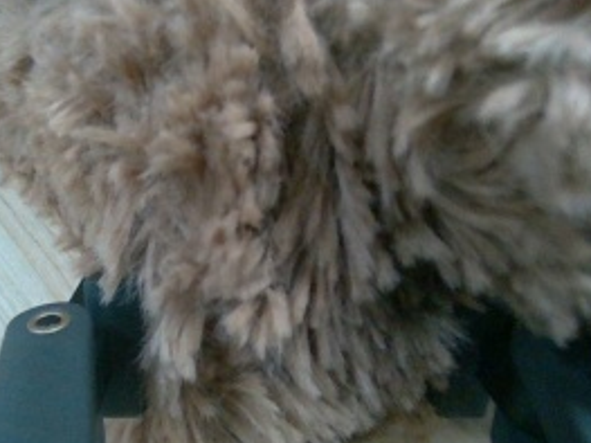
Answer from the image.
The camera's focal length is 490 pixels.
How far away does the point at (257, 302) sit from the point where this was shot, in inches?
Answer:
2.7 in
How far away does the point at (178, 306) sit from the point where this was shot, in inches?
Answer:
2.8 in
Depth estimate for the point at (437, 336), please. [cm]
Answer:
7.6 cm
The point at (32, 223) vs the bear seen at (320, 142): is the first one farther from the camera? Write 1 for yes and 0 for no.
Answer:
1
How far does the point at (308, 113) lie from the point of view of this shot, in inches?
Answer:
2.6 in
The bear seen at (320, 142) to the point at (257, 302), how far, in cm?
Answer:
2.4 cm
